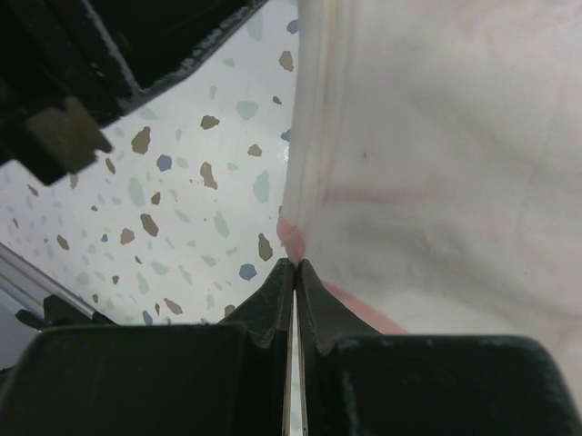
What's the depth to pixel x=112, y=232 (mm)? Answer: Estimated at 313 millimeters.
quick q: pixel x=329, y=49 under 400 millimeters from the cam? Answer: Yes
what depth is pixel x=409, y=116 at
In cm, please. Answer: It's 17.2 centimeters away.
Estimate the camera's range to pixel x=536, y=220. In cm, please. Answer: It's about 15.7 centimeters away.
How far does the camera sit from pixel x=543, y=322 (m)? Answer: About 0.164 meters from the camera.
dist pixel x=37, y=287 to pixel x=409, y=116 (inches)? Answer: I'd say 17.3 inches.
